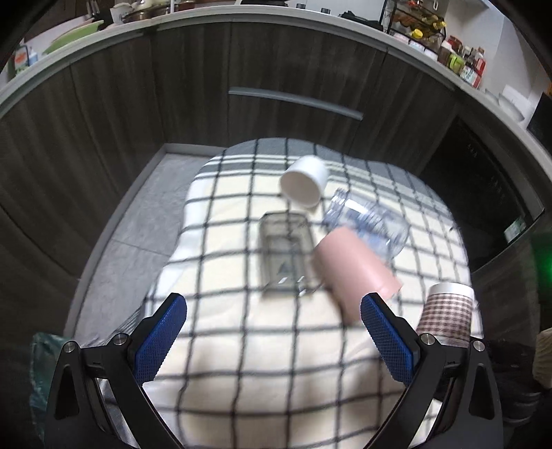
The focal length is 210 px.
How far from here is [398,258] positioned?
1.021 ft

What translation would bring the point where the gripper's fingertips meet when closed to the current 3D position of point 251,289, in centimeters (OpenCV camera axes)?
(-2.7, 3.3, 12.5)

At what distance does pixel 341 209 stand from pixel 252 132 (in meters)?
0.82

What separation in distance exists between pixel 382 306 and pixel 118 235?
40.63 inches

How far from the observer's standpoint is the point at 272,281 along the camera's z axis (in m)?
0.27

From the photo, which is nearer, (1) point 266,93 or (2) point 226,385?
(2) point 226,385

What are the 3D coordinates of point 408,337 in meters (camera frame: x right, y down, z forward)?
(0.055, 0.042, 0.067)

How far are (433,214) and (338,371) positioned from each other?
15.82 inches

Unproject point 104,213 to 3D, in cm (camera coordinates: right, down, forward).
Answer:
(-70.4, -8.8, 67.8)

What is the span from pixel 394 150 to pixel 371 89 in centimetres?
33.6

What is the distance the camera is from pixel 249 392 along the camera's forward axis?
0.19 meters

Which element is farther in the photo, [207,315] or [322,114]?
[322,114]

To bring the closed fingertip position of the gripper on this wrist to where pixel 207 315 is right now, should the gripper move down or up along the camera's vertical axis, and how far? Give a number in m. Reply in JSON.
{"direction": "down", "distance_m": 0.061}

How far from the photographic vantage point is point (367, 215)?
0.892ft

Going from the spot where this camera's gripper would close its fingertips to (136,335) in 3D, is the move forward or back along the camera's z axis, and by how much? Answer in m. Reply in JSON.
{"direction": "back", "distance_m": 0.063}

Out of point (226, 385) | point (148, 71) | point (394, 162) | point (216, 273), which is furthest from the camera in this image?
point (394, 162)

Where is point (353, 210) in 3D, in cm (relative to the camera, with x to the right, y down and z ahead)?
(10.8, -3.2, 27.4)

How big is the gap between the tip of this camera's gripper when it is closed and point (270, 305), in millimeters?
128

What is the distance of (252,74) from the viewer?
27.11 inches

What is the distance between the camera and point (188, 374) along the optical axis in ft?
0.61

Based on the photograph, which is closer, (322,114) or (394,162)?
(322,114)

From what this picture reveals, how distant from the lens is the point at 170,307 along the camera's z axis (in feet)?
0.30

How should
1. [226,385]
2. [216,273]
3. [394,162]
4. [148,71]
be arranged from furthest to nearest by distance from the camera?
[394,162] > [148,71] > [216,273] > [226,385]

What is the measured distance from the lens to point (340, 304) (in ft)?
0.85

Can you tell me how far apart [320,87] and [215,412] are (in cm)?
98.8

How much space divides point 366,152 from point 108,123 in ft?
3.74

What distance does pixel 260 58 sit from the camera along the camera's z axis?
0.62 meters
